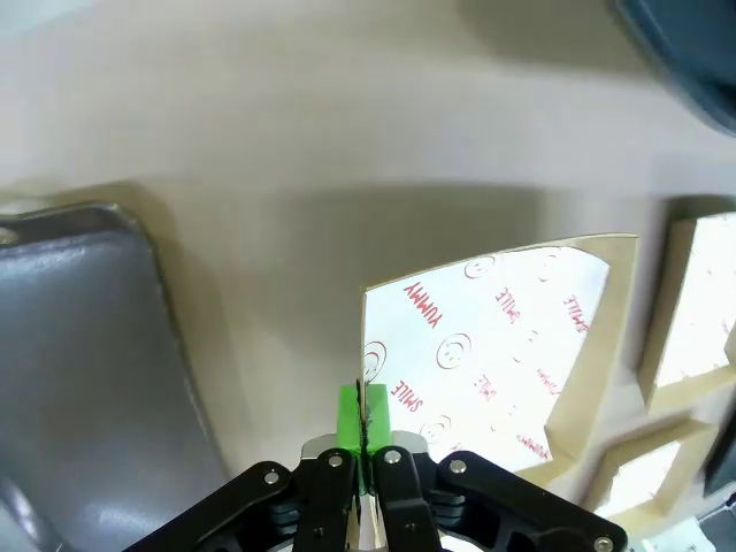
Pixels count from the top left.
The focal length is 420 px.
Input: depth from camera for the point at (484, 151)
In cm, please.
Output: 19.3 centimeters
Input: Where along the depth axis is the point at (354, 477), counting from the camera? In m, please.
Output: 0.093 meters
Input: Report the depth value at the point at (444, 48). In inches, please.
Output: 6.8 inches
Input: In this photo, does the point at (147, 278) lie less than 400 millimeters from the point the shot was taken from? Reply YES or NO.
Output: YES
